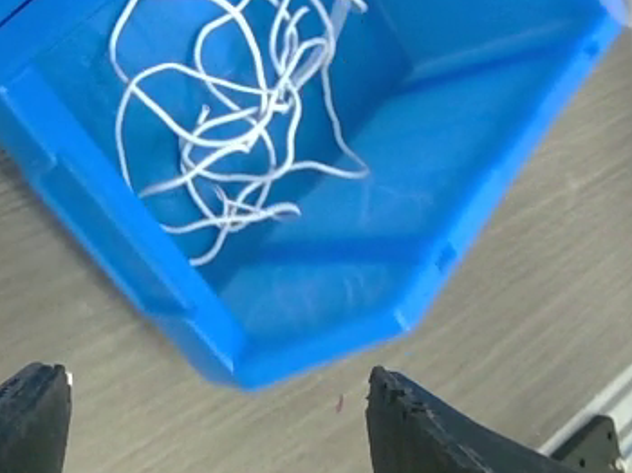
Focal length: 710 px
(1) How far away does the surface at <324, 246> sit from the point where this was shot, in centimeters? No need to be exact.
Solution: 30 centimeters
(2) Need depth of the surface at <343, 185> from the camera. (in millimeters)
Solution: 336 millimeters
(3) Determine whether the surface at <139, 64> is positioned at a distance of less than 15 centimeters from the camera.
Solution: no
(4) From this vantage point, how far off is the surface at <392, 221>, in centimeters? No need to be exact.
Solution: 28 centimeters
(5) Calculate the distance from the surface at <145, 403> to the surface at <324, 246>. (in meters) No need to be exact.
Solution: 0.10 meters
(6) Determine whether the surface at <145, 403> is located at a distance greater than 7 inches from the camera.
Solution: yes
